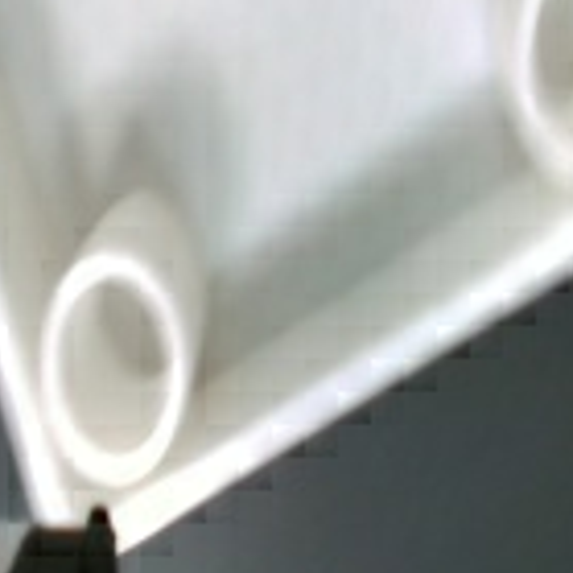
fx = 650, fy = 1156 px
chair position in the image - not in this picture
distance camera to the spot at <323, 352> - 0.164 m
